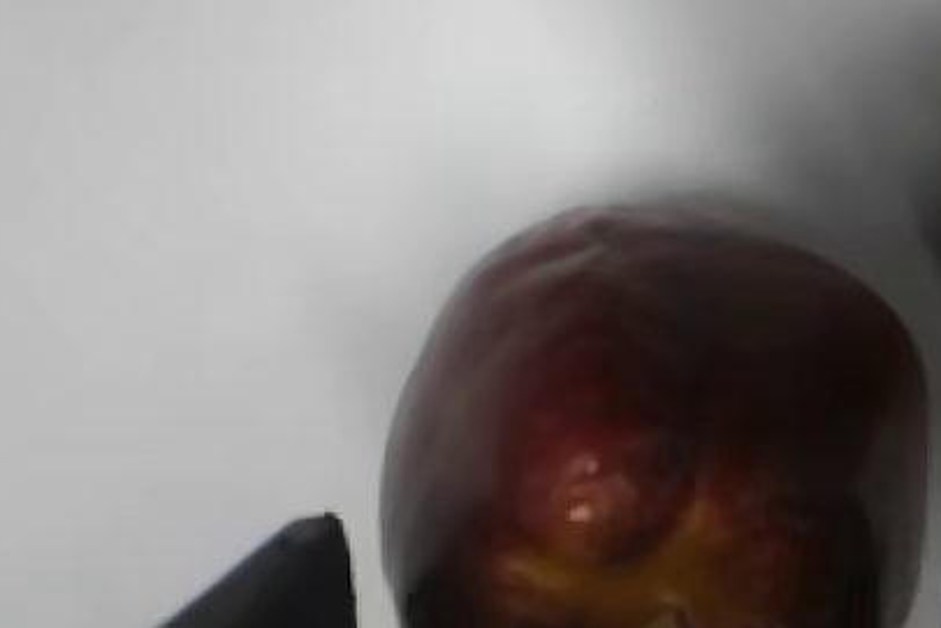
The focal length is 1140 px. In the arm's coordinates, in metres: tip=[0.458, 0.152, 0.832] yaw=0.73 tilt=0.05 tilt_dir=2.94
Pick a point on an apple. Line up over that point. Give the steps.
Apple: pixel (654, 510)
Spot straight below the gripper: (642, 596)
Offset right in the image ≈ 0.001 m
Offset up in the image ≈ 0.013 m
Image right, in the arm's axes = (cos(yaw), sin(yaw)) = (cos(0.73), sin(0.73)) = (0.745, 0.667)
Image up, in the arm's axes = (-sin(yaw), cos(yaw)) = (-0.667, 0.745)
Move = offset right × image right + offset up × image up = 0.001 × (0.745, 0.667) + 0.013 × (-0.667, 0.745) = (-0.008, 0.010) m
New position = tip + move = (0.458, 0.152) + (-0.008, 0.010) = (0.450, 0.162) m
Length of the move = √((-0.008)² + 0.010²) = 0.013 m
Already lined up (within 0.02 m)? 0.013 < 0.02, so yes
